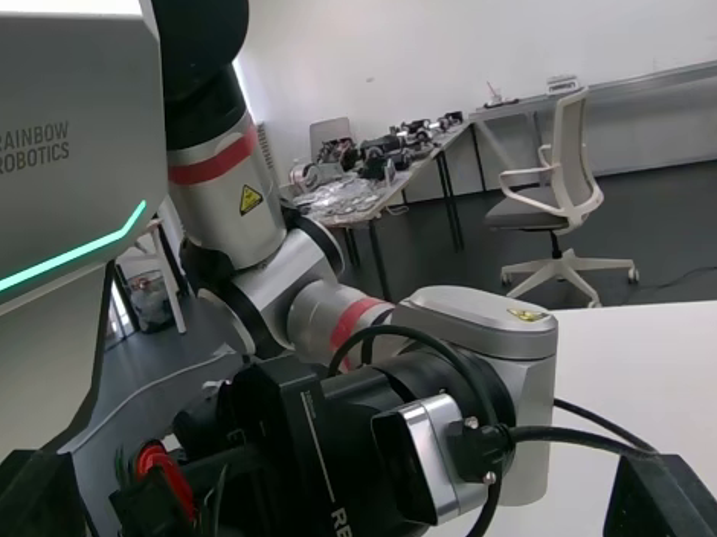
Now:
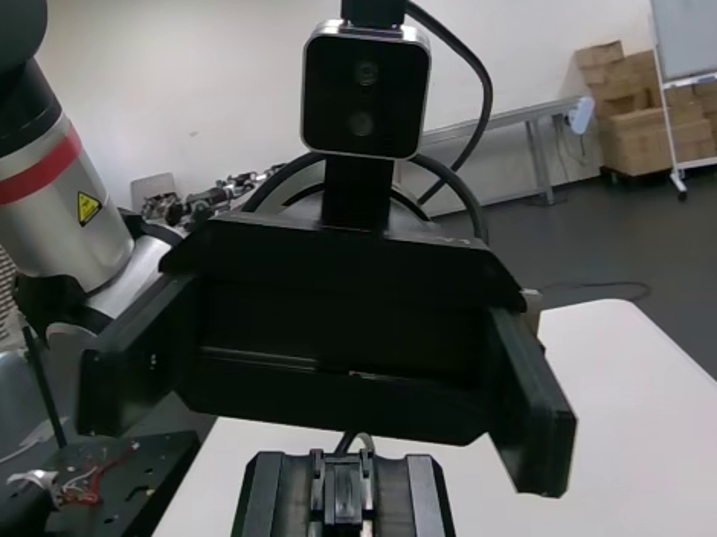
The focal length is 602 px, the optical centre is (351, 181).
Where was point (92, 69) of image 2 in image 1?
[278, 17]
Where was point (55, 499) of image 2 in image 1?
hidden
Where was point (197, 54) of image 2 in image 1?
[376, 0]
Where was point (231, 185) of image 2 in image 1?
[404, 132]
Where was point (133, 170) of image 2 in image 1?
[313, 112]
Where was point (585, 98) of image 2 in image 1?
out of view
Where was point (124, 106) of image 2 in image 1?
[306, 52]
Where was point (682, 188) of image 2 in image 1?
out of view
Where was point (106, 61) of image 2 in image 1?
[291, 9]
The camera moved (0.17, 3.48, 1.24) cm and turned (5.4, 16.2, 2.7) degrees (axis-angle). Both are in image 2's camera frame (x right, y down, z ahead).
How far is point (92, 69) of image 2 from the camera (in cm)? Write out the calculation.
Match in image 1: (278, 17)
Lens distortion: small
Without the rotation = (278, 17) rotated by (-5.4, -16.2, -2.7) degrees = (91, 74)
Disparity in y = 74 - 69 = 5 px, too small to triangulate
Depth: about 482.8 cm
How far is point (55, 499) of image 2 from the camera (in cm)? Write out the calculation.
Match in image 1: hidden, so can't triangulate
Depth: about 171.7 cm
